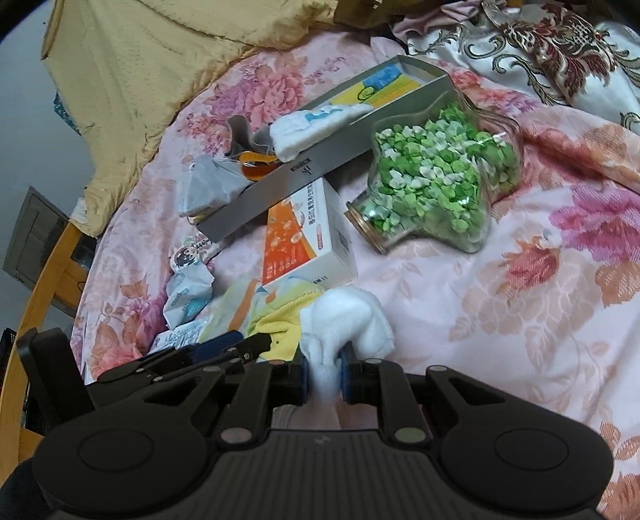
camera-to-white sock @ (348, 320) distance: 5 inches.
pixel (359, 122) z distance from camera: 10 inches.
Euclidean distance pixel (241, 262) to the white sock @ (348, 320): 10 inches.
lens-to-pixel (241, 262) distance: 14 inches.
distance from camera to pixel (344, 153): 11 inches.
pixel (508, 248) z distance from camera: 8 inches.
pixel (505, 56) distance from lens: 9 inches.
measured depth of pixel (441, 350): 7 inches.
